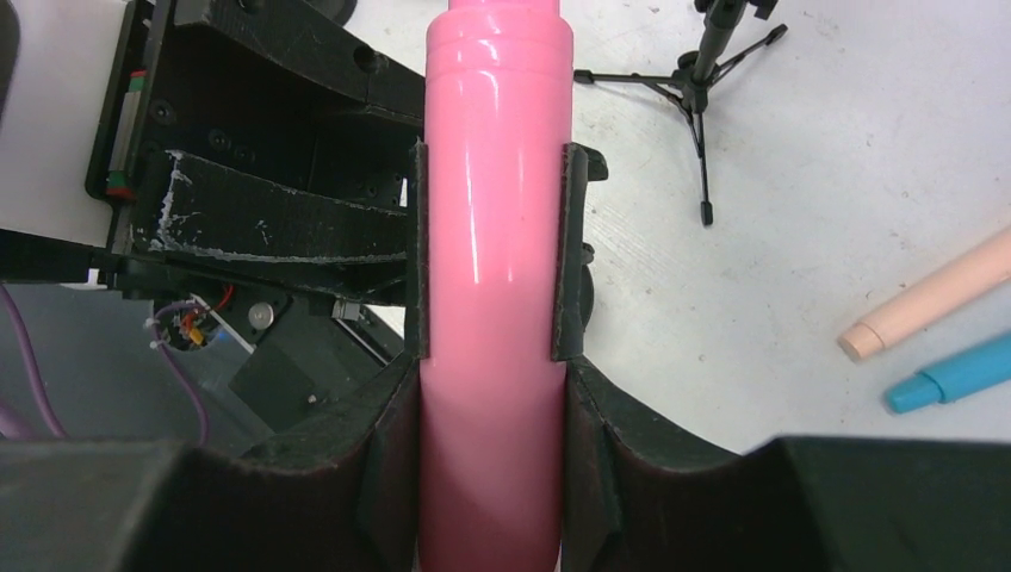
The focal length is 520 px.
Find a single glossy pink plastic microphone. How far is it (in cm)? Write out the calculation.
Pixel: (489, 179)
Endpoints: (430, 284), (555, 287)
Apparent size = sqrt((555 - 430)^2 + (287 - 284)^2) = 125 px
Physical size: about 2.5 cm
Distance from the camera = focal length * physical size / apparent size = 520 * 2.5 / 125 = 10.4 cm
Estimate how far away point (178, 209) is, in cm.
11.0
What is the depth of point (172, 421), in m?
0.579
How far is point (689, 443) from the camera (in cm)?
7.6
